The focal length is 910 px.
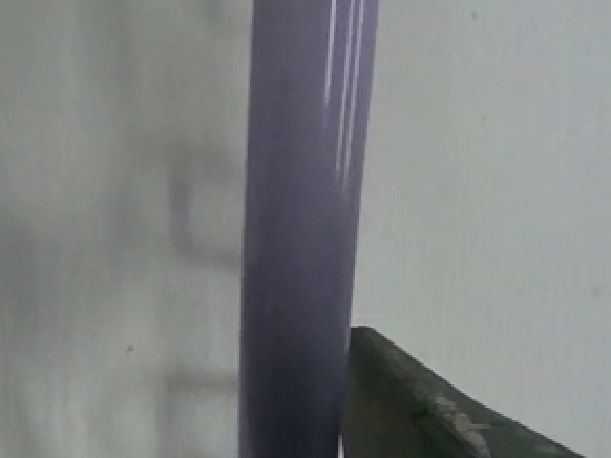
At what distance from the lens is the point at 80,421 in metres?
0.177

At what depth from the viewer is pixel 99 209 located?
17.4cm

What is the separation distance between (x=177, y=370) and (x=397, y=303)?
0.062 metres

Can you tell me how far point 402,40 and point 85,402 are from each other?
0.357 feet

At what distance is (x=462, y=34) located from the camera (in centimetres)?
22.7

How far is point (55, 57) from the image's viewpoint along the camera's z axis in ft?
0.540

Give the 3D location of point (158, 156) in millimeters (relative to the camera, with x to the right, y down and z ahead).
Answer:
(-30, -15, 180)

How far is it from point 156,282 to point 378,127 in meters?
0.066

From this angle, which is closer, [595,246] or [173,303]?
[173,303]

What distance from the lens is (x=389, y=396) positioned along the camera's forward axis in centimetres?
11.8

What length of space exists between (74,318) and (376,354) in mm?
70

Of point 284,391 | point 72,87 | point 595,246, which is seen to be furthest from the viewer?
point 595,246

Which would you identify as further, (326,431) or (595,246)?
(595,246)

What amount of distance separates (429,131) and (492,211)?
3.1cm

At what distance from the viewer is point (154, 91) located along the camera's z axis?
0.178 m

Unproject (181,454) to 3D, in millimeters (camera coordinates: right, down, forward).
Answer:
(-27, 49, 193)

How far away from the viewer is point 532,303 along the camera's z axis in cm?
25.6

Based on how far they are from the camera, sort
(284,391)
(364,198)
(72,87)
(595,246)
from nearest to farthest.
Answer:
(284,391) < (72,87) < (364,198) < (595,246)

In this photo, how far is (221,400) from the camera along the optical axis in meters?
0.198

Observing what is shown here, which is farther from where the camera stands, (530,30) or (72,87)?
(530,30)

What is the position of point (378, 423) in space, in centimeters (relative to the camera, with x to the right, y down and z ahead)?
(0.9, 2.6, 12.3)

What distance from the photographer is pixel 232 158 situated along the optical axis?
0.627 ft

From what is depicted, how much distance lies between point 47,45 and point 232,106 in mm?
42
